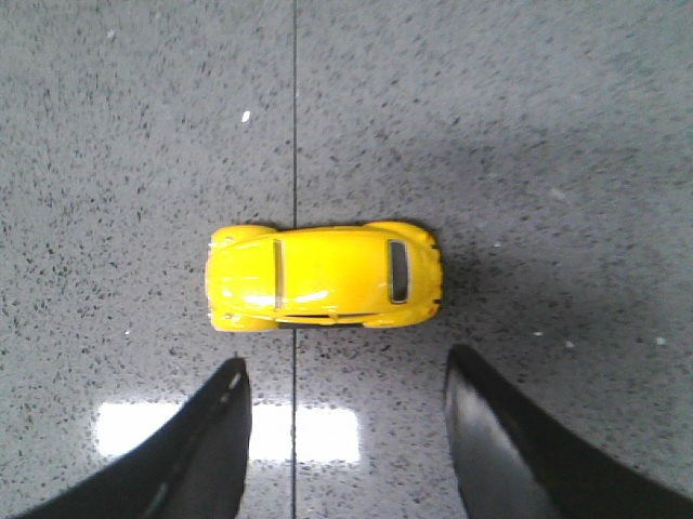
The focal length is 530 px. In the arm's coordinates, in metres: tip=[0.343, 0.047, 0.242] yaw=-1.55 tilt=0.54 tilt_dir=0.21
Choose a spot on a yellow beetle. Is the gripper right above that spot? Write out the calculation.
Yellow beetle: at (371, 275)
Going straight down, the gripper lands at: (386, 362)
Error right in the image ≈ -0.003 m
Error up in the image ≈ 0.037 m
Image right, in the arm's axes = (cos(yaw), sin(yaw)) = (cos(-1.55), sin(-1.55)) = (0.021, -1.000)
Image up, in the arm's axes = (-sin(yaw), cos(yaw)) = (1.000, 0.021)
Move = error right × image right + error up × image up = -0.003 × (0.021, -1.000) + 0.037 × (1.000, 0.021) = (0.037, 0.004) m
Target = tip + move = (0.343, 0.047) + (0.037, 0.004) = (0.380, 0.051) m
Length of the move = √(0.037² + 0.004²) = 0.037 m
Lined up (within 0.02 m)? 0.037 ≥ 0.02, so no
